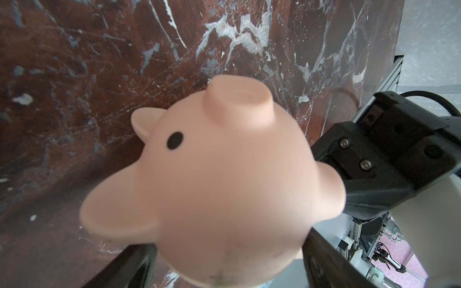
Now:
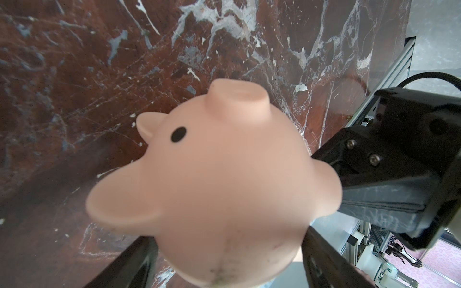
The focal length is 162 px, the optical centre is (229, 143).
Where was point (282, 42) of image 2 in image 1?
[289, 57]
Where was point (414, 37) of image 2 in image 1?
[402, 56]
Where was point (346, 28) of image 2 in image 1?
[344, 46]
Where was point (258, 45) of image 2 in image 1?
[269, 59]
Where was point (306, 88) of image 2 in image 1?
[308, 100]
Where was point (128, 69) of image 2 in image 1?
[157, 78]
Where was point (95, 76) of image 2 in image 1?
[128, 84]
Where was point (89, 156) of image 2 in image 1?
[116, 158]
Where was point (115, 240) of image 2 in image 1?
hidden
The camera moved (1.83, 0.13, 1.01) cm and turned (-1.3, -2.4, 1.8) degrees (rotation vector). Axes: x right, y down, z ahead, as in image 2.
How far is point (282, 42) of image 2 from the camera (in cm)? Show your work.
Match in image 1: (289, 57)
Lens distortion: small, but non-square pixels can throw off triangulation
Depth ≈ 17.4 cm
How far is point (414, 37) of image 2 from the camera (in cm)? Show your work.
Match in image 1: (402, 56)
Lens distortion: small, but non-square pixels can throw off triangulation
Depth ≈ 43.9 cm
